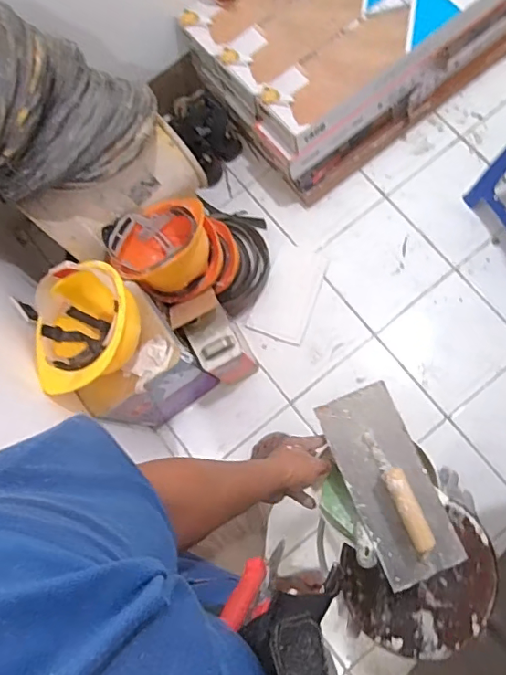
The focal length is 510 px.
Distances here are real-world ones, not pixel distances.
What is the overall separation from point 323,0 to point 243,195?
541 millimetres

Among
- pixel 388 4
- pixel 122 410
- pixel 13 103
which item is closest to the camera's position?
pixel 13 103

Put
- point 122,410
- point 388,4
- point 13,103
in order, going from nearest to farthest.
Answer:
1. point 13,103
2. point 122,410
3. point 388,4

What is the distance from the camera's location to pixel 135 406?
1.155 metres

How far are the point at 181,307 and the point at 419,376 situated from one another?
2.129 feet

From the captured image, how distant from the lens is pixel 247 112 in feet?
4.487

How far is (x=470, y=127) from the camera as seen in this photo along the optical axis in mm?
1448

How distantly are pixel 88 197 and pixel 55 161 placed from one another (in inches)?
5.23

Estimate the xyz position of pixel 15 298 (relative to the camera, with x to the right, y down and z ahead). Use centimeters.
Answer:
(-51.8, -8.6, 121.2)

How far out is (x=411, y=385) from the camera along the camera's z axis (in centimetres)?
133.7

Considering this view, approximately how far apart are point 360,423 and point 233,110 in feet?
3.549

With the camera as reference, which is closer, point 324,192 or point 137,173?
point 137,173

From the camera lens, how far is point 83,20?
1316 millimetres

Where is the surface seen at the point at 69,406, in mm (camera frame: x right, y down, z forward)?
(-361, 140, 1081)

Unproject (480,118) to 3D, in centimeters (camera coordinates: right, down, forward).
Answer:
(67.3, -64.5, 144.5)

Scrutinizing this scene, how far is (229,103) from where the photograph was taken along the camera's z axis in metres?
1.432

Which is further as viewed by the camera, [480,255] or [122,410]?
[480,255]

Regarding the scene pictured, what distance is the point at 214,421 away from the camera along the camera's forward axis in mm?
1376

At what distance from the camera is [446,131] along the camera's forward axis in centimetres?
146.3

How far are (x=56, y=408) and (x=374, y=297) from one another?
0.834m

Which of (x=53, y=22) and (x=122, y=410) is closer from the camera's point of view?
(x=122, y=410)

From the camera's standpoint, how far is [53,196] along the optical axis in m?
1.164

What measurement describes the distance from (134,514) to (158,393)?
0.871m
